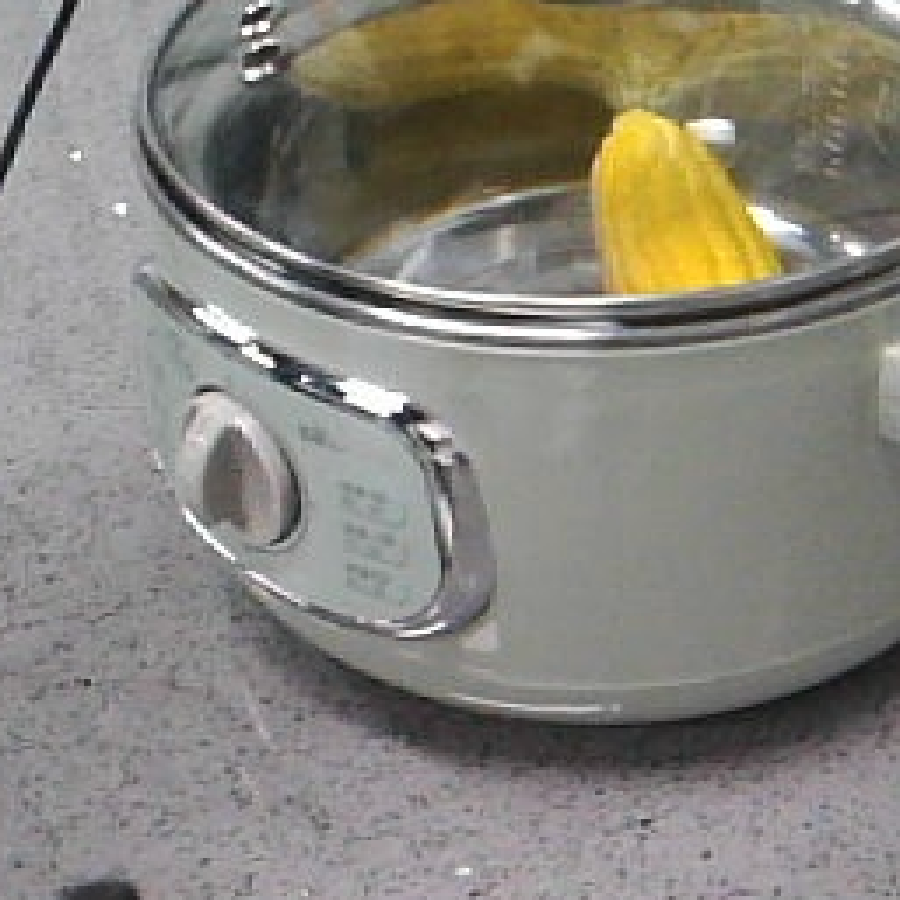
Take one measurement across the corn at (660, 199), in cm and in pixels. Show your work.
Real span ≈ 4.2 cm
Edges: (592, 209), (738, 188)
Span in the image = √((738 - 592)² + (209 - 188)²) = 148 px
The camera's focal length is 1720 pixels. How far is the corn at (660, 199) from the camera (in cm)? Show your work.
Depth = focal length · real span / span in the image = 1720 · 4.2 / 148 = 48.8 cm
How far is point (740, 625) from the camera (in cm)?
40.9
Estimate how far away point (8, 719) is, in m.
0.463
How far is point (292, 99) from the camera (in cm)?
49.1
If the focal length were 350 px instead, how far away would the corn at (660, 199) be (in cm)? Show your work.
Depth = focal length · real span / span in the image = 350 · 4.2 / 148 = 9.9 cm
